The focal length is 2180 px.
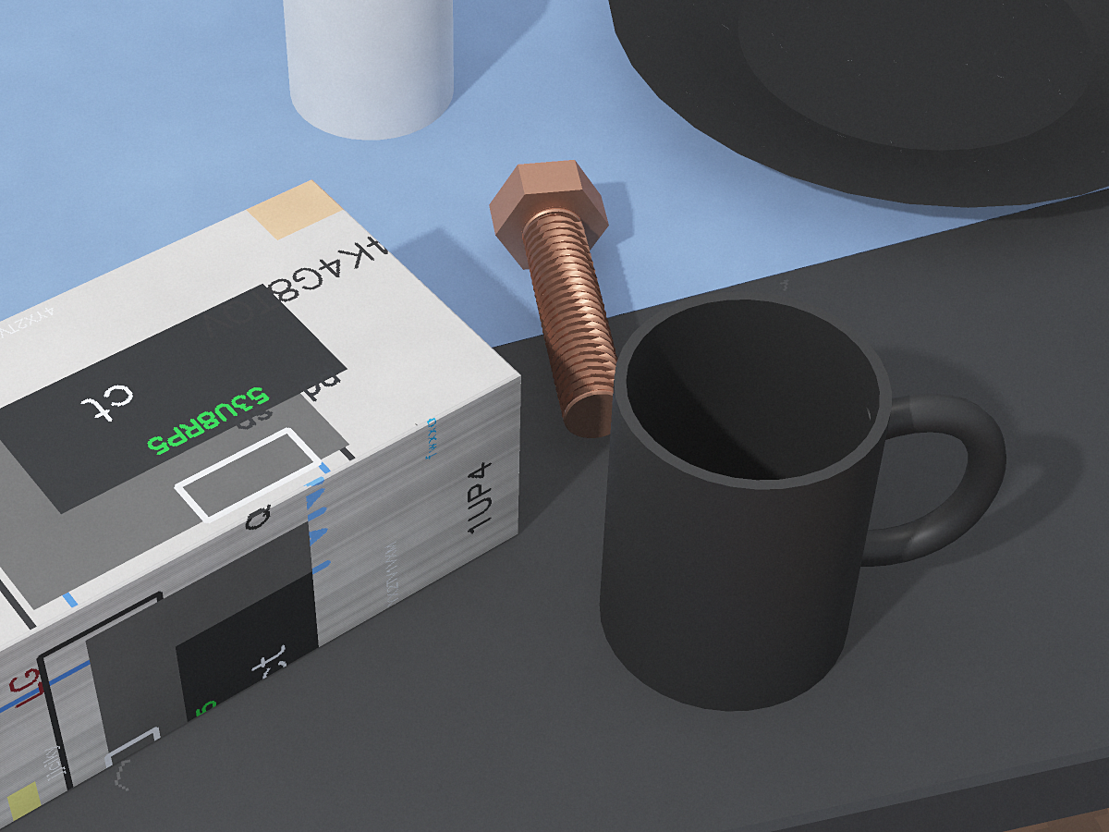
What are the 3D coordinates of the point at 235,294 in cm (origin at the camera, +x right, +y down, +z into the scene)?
(-8.6, -3.3, 58.6)

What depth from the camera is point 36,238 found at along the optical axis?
2.285ft

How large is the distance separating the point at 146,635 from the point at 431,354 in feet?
0.343

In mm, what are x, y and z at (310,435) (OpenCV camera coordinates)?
(-62, 5, 551)

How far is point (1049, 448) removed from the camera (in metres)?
0.644

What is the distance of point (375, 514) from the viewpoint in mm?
565

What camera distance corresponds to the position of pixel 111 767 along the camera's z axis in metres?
0.558

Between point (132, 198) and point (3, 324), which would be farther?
point (132, 198)

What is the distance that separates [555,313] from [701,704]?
135mm

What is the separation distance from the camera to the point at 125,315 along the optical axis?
1.902 feet

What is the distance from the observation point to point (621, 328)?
26.58 inches

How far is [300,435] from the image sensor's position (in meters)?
0.551

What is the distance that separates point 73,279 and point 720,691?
0.829ft

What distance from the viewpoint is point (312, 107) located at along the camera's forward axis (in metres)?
0.734

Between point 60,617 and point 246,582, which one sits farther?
point 246,582

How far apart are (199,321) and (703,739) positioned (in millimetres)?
173

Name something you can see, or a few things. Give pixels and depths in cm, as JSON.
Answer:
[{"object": "bolt", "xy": [564, 281], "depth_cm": 65.3}]

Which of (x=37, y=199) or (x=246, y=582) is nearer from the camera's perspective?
(x=246, y=582)
